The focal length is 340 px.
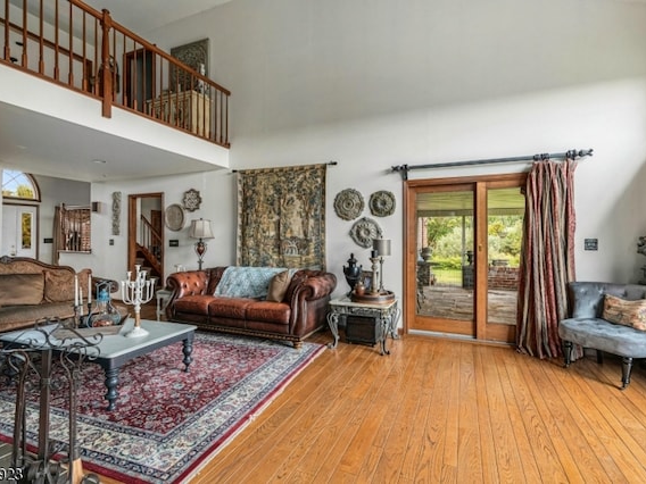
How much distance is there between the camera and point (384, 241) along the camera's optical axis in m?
4.07

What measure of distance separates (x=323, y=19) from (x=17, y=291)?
213 inches

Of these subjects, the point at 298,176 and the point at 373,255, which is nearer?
the point at 373,255

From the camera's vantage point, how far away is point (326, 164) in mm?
4883

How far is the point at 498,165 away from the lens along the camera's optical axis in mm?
4059

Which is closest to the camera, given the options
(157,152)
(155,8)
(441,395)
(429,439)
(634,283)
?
(429,439)

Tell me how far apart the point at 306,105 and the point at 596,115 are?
3585mm

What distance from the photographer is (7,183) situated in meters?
8.05

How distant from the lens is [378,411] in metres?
2.49

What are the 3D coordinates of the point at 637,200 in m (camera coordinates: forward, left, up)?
(3.56, -3.32, 0.44)

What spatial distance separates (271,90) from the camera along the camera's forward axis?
5.33 m

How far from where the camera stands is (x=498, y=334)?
4062 millimetres

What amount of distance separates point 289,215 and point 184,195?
213 centimetres

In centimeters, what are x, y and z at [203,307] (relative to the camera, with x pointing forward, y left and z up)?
(431, 153, -83)

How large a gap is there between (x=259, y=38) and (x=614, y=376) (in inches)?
247

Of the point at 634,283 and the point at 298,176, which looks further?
the point at 298,176

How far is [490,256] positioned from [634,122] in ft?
6.48

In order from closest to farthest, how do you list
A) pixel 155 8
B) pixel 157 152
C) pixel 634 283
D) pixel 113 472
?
1. pixel 113 472
2. pixel 634 283
3. pixel 157 152
4. pixel 155 8

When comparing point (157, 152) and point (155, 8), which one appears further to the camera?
point (155, 8)

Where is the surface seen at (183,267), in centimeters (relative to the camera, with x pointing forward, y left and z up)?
(593, 244, -45)

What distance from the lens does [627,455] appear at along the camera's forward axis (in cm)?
200

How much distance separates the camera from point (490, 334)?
13.5 feet

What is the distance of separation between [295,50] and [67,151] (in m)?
3.47
